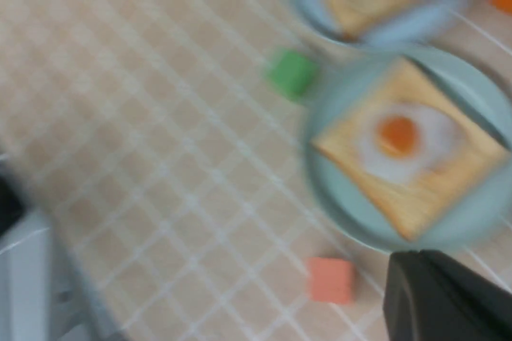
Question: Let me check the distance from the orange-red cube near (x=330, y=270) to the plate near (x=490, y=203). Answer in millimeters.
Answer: 147

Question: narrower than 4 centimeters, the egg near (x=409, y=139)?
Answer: nope

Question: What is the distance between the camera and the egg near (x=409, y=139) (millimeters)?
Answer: 384

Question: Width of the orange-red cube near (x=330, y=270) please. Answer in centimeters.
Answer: 3.6

